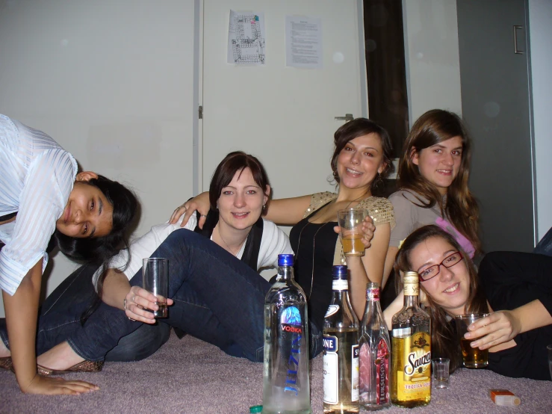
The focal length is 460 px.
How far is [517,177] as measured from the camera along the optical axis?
3311 mm

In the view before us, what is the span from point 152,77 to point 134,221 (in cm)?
99

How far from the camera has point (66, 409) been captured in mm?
1211

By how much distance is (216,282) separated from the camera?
1523 mm

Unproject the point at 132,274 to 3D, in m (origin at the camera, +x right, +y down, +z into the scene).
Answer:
(-0.53, 0.25, 1.69)

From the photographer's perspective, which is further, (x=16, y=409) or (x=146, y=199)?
(x=146, y=199)

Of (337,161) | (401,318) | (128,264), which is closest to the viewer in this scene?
(401,318)

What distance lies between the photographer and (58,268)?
2963 mm

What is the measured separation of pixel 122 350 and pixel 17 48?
231 centimetres

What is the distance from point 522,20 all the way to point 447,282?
114 inches

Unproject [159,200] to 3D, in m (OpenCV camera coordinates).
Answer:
(-0.79, -0.04, 3.08)

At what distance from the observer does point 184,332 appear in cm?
192

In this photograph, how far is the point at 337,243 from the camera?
6.23ft

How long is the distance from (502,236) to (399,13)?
1817mm

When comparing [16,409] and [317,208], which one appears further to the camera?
[317,208]

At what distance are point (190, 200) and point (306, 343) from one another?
116 cm

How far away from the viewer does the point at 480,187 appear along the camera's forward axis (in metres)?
3.35

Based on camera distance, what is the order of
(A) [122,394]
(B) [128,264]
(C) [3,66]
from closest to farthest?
(A) [122,394]
(B) [128,264]
(C) [3,66]

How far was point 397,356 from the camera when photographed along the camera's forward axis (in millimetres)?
1072

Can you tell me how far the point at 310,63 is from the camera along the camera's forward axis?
329 centimetres

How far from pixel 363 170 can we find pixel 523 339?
95cm

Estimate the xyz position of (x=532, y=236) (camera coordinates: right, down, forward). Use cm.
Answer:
(183, 21, 325)

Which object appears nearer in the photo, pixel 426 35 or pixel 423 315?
pixel 423 315
